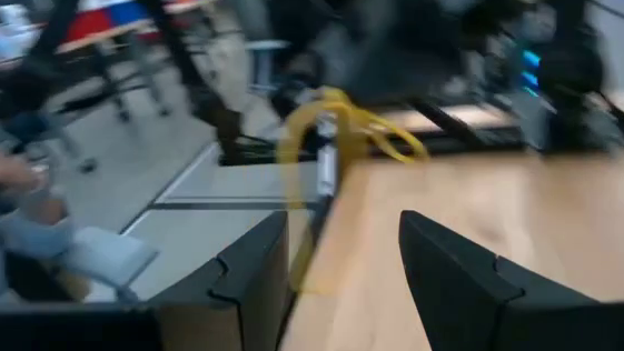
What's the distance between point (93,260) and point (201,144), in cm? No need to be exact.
246
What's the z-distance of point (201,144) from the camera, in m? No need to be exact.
3.03
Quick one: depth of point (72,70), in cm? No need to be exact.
354
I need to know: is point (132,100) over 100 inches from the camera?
yes
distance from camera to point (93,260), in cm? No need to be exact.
67
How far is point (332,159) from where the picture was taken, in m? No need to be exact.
0.62
